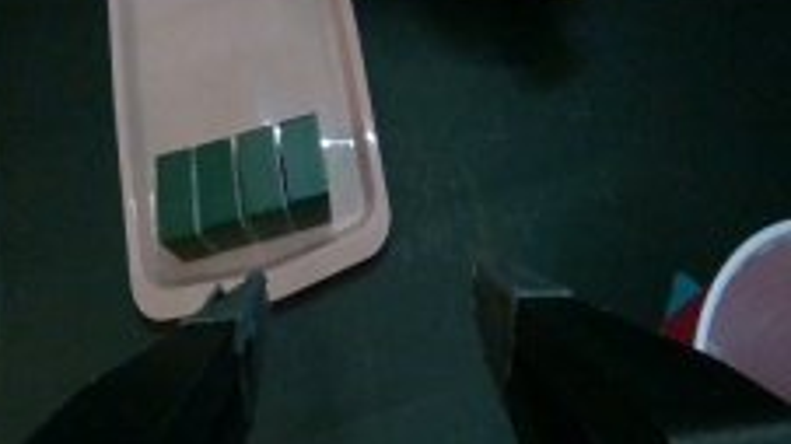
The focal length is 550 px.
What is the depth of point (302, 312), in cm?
29.8
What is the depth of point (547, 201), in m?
0.308
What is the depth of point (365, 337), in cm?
29.4
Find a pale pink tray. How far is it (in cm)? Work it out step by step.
Pixel: (232, 8)
Endpoints: (117, 107), (361, 62)
Span in the image = √((361 − 117)² + (107 − 62)²) = 248 px
Real span ≈ 14.2 cm
Depth = focal length × real span / span in the image = 550 × 14.2 / 248 = 31.5 cm
